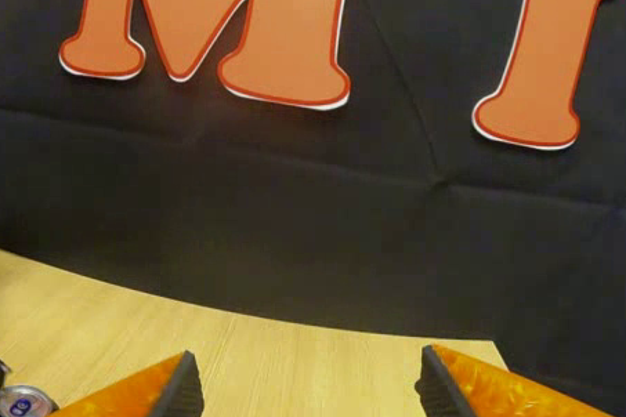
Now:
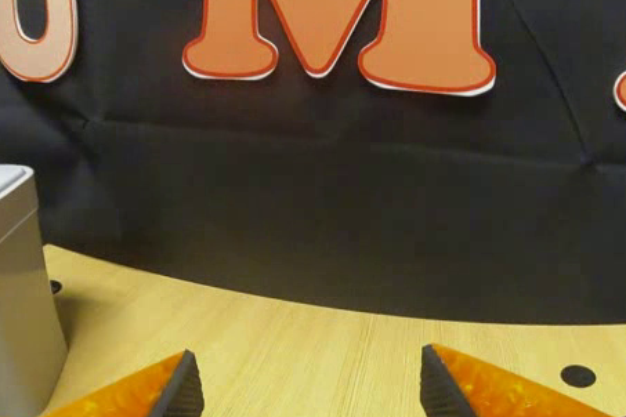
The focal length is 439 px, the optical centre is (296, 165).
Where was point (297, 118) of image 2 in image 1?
[160, 118]
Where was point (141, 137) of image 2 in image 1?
[18, 127]
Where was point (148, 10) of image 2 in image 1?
[36, 6]
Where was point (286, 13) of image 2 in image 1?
[157, 18]
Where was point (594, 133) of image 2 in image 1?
[450, 154]
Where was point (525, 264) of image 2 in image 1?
[376, 273]
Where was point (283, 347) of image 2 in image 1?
[139, 338]
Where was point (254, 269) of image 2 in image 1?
[116, 262]
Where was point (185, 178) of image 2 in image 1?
[55, 170]
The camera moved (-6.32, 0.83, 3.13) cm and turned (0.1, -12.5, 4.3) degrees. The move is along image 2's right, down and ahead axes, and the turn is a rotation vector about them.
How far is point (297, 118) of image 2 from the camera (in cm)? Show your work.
In image 1: (160, 118)
Lens distortion: too large to triangulate
Estimated depth ≈ 53.8 cm
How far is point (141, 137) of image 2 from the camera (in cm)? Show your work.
In image 1: (18, 127)
Lens distortion: too large to triangulate
Estimated depth ≈ 60.4 cm
